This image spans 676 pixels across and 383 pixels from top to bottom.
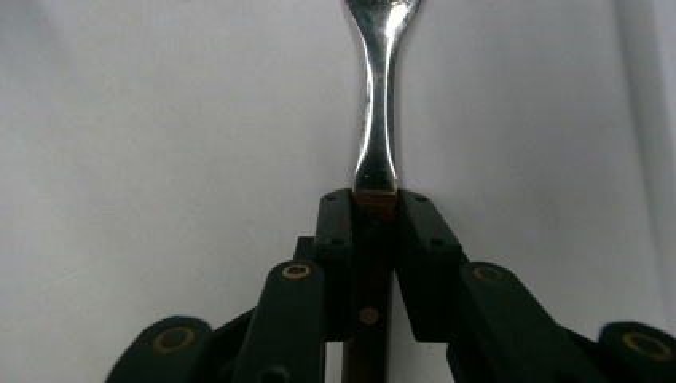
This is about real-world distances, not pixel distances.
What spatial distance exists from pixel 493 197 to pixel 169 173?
9.8 cm

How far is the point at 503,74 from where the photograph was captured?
9.5cm

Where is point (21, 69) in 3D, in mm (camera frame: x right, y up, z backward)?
(-89, 35, -97)

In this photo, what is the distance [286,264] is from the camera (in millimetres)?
70

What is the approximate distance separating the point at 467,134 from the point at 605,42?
0.139 ft

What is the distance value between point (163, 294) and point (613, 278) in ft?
0.478

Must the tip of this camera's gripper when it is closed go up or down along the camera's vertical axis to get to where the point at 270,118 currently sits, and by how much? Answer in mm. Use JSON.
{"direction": "up", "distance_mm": 29}

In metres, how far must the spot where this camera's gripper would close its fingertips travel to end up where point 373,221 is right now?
0.024

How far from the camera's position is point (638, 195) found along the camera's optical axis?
0.102 meters

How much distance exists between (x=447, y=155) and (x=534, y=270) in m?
0.048

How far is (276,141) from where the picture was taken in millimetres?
101

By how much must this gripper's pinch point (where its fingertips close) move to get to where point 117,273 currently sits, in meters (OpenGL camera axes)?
(-0.081, -0.018, -0.001)

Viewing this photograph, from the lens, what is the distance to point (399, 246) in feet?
0.285

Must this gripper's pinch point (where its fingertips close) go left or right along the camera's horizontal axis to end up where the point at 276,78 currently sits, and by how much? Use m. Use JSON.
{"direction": "left", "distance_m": 0.026}

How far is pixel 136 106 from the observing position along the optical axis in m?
0.099

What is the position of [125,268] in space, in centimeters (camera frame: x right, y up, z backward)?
(-6.9, -2.5, -11.2)

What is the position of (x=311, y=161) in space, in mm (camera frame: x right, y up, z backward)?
(-7, 9, -102)

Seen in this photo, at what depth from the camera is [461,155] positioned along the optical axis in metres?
0.101

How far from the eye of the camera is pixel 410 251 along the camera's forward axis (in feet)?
0.258

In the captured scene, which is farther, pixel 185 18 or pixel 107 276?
pixel 107 276

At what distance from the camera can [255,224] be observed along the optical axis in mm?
107

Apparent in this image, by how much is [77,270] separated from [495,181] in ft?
0.446

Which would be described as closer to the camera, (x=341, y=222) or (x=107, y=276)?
(x=341, y=222)

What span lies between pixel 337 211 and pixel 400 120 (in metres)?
0.034
